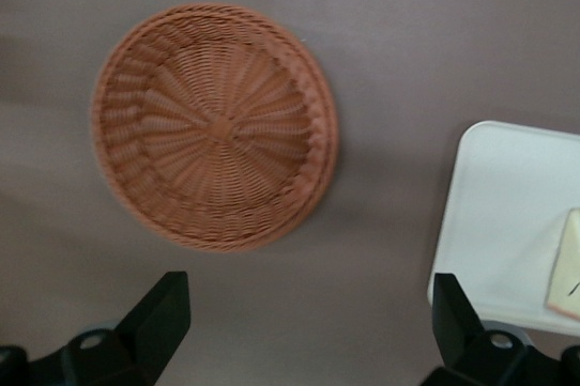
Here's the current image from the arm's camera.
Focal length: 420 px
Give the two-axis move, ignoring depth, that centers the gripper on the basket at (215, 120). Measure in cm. left 14.8; up 2.3
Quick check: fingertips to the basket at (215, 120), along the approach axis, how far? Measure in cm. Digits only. 36.5
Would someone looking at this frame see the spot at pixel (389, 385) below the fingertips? yes
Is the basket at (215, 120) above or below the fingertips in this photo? above
